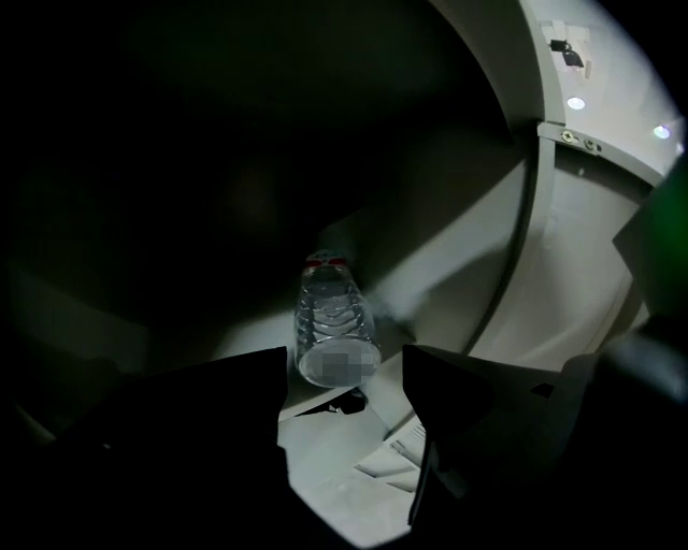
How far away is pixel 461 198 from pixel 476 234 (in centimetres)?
3.2

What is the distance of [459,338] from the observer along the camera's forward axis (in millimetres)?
120

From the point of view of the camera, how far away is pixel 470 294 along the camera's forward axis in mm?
111

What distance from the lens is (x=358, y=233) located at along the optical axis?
0.231 metres

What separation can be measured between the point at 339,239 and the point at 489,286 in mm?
230

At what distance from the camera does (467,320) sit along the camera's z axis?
114mm

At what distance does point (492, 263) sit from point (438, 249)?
1.89 inches

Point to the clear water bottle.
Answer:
[335,323]

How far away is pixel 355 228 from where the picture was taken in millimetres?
237

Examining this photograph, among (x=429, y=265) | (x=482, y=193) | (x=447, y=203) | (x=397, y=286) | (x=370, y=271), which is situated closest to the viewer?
(x=482, y=193)

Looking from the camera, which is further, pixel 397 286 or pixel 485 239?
pixel 397 286

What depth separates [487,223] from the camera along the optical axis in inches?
3.68

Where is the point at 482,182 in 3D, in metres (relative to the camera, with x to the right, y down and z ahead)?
(0.102, -0.067, 0.090)

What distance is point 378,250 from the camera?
0.648 feet

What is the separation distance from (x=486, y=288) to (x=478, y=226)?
4.8cm

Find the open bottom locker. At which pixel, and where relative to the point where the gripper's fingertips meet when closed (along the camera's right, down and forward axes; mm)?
(462, 270), offset (88, -55, 6)

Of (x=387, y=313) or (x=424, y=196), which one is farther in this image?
(x=387, y=313)

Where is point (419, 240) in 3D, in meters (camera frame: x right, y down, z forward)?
(0.073, -0.031, 0.148)

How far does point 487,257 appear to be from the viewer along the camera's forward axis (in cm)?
9.7
